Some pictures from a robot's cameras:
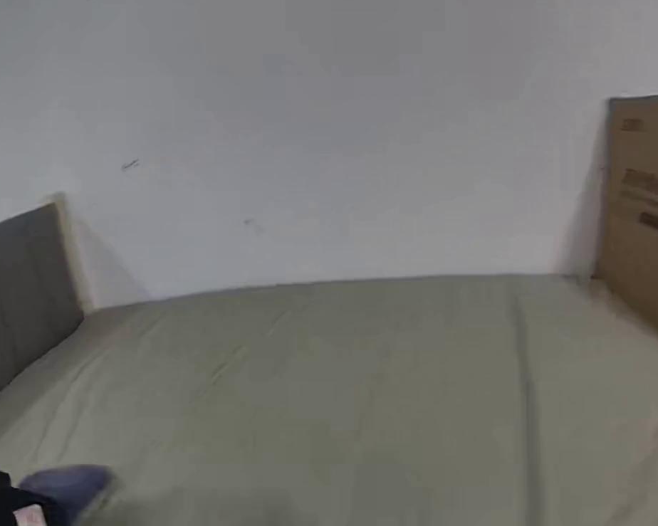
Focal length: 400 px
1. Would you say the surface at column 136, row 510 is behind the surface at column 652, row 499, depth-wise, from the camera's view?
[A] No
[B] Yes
B
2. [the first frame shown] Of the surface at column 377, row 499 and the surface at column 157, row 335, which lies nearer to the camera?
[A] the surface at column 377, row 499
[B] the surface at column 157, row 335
A
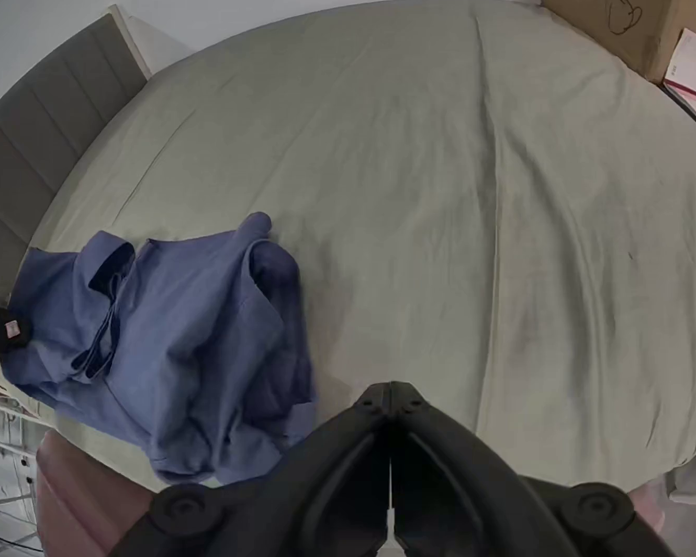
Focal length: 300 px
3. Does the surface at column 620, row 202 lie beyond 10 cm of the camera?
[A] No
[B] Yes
B
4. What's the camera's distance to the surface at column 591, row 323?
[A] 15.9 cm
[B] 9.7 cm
A
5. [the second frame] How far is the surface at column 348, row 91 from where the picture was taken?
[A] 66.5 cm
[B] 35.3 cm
B
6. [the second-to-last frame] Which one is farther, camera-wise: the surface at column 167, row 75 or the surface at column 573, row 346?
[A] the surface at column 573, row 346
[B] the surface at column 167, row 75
B
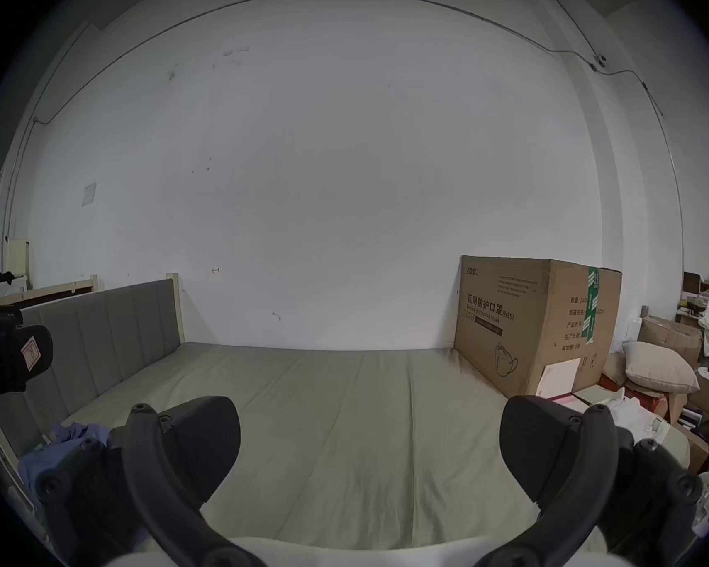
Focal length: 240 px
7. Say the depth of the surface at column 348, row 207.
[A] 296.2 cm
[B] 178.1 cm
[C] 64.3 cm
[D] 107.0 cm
D
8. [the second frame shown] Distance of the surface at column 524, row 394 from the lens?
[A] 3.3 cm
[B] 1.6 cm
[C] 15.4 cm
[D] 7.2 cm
C
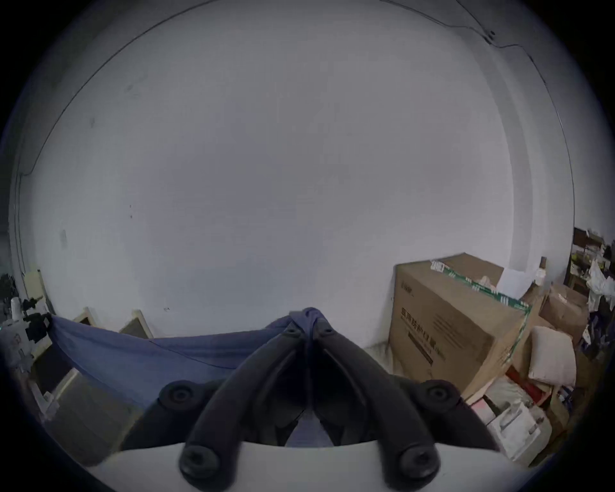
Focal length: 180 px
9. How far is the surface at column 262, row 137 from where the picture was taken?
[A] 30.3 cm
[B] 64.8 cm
B
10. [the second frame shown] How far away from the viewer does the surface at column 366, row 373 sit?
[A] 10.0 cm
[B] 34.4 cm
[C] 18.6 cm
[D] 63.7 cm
C
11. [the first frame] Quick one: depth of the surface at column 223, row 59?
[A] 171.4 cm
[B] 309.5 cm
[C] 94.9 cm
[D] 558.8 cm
C
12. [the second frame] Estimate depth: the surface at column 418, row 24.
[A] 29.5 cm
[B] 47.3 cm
B
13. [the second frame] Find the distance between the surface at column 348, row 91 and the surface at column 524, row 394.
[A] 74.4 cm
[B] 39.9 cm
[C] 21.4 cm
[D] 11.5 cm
B
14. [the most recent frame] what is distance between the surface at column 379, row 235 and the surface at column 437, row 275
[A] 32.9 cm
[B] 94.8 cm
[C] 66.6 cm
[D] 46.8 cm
A
